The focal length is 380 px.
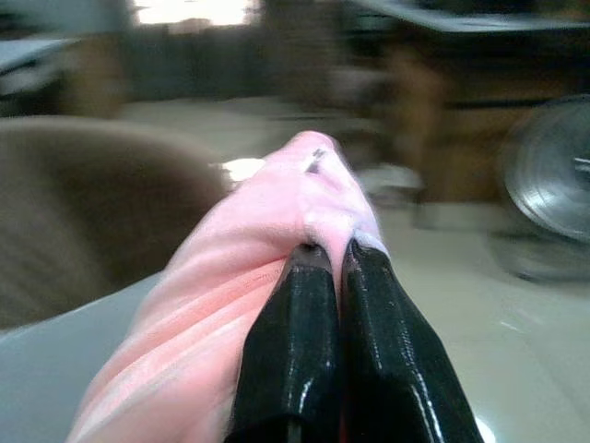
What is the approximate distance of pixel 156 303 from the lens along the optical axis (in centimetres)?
11.8

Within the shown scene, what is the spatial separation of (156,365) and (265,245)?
0.132ft

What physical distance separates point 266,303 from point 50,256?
625 mm

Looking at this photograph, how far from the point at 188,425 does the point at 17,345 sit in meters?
0.449

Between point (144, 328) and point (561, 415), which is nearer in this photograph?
point (144, 328)

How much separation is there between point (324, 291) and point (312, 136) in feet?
0.366

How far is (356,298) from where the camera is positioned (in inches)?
2.71

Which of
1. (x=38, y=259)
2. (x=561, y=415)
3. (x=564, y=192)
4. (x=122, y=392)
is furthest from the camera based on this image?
(x=564, y=192)

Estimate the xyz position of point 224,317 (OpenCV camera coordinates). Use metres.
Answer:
(-0.018, 0.024, 0.093)

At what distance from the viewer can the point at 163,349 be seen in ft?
0.300

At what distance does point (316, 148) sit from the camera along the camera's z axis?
0.157 meters

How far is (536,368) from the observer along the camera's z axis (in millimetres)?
937

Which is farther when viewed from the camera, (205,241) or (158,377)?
(205,241)

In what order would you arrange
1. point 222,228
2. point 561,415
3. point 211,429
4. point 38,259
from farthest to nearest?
1. point 561,415
2. point 38,259
3. point 222,228
4. point 211,429

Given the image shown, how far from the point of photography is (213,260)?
11.0 cm

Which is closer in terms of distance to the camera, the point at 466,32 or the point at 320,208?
the point at 320,208

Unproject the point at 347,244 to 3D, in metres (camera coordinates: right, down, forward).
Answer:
(0.012, 0.005, 0.091)

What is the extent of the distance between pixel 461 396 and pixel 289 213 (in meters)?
0.062

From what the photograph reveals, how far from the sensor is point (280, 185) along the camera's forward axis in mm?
127

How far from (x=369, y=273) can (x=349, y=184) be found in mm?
68

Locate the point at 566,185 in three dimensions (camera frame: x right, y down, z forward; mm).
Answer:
(799, -110, 1113)

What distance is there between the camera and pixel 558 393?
894 millimetres

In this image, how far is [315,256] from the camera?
0.086m
